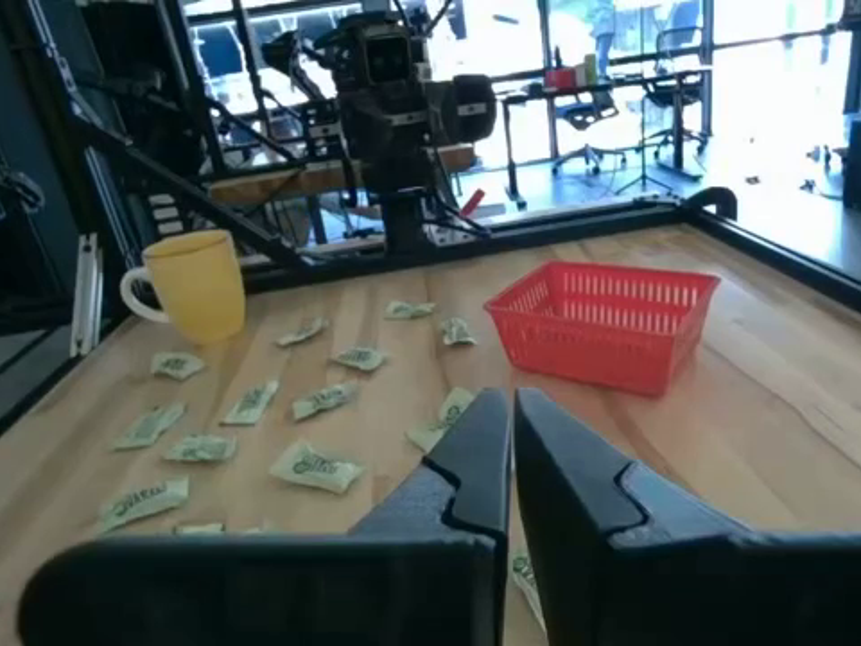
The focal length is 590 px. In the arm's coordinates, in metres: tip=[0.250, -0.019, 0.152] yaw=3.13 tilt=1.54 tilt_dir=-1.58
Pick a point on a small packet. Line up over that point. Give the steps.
Small packet: pixel (304, 467)
Going straight down, the gripper lands: below the picture
Gap right in the picture ≈ -0.142 m
Gap up in the picture ≈ 0.214 m
Picture right, in the arm's axes = (cos(yaw), sin(yaw)) = (cos(3.13), sin(3.13)) = (-1.000, 0.012)
Picture up, in the arm's axes = (-sin(yaw), cos(yaw)) = (-0.012, -1.000)
Move = gap right · picture right + gap up · picture up = -0.142 · (-1.000, 0.012) + 0.214 · (-0.012, -1.000) = (0.139, -0.216) m
New position = tip + move = (0.250, -0.019) + (0.139, -0.216) = (0.389, -0.235) m
Length of the move = √(0.139² + (-0.216)²) = 0.257 m
Lined up before the move (within 0.02 m)? 0.257 ≥ 0.02, so no
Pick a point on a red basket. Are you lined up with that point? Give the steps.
Red basket: pixel (583, 304)
Going straight down, the gripper lands: below the picture
Gap right in the picture ≈ 0.070 m
Gap up in the picture ≈ 0.388 m
Picture right, in the arm's axes = (cos(yaw), sin(yaw)) = (cos(3.13), sin(3.13)) = (-1.000, 0.012)
Picture up, in the arm's axes = (-sin(yaw), cos(yaw)) = (-0.012, -1.000)
Move = gap right · picture right + gap up · picture up = 0.070 · (-1.000, 0.012) + 0.388 · (-0.012, -1.000) = (-0.075, -0.387) m
New position = tip + move = (0.250, -0.019) + (-0.075, -0.387) = (0.175, -0.406) m
Length of the move = √((-0.075)² + (-0.387)²) = 0.394 m
Lined up (within 0.02 m)? 0.394 ≥ 0.02, so no
